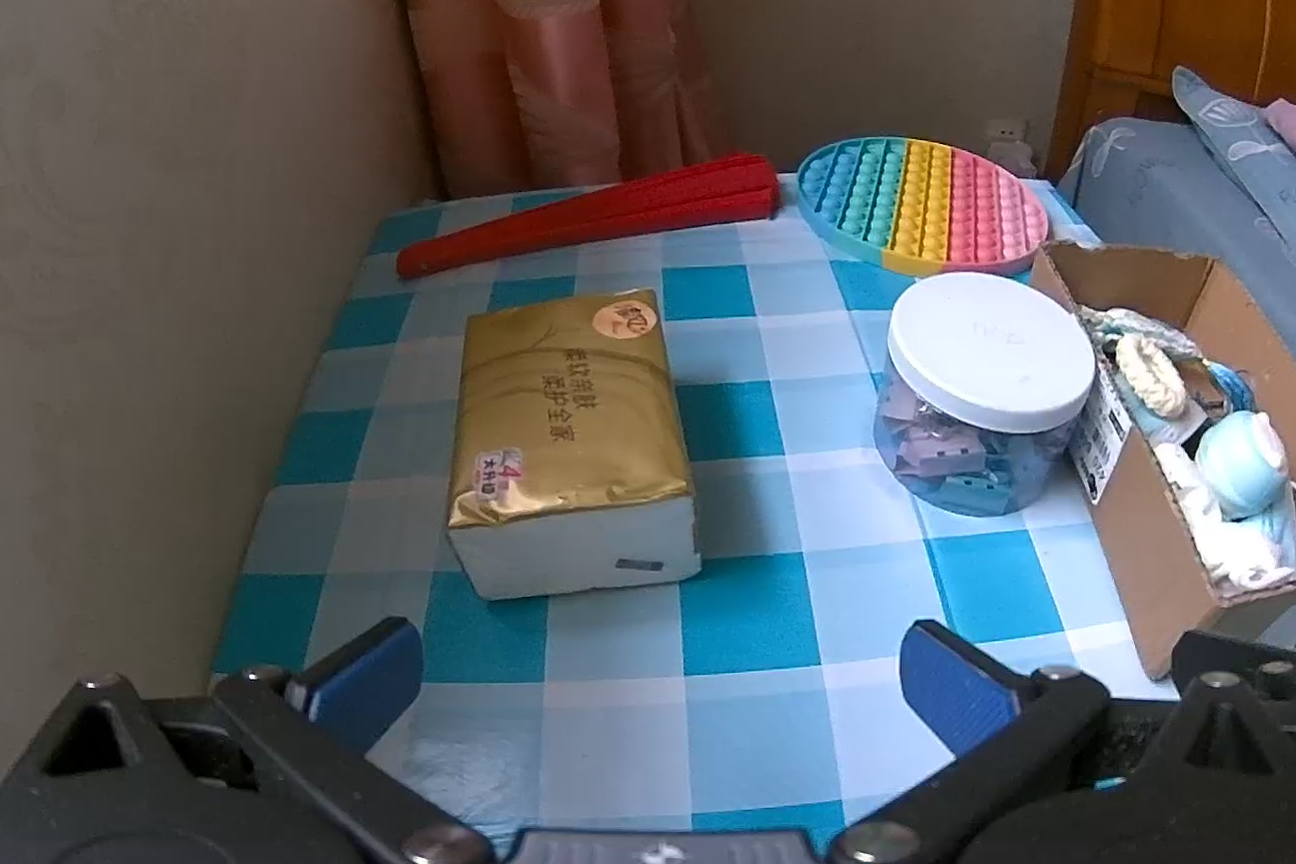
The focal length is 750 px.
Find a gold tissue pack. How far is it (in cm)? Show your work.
Pixel: (570, 439)
Opposite edges: (454, 456), (683, 433)
Span in pixels = √((683 − 454)² + (456 − 433)²) = 230 px
Physical span ≈ 9.0 cm
Distance from the camera = focal length × physical span / span in pixels = 750 × 9.0 / 230 = 29.3 cm
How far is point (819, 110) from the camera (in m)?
1.138
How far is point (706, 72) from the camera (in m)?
1.045
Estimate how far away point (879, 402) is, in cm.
34.8
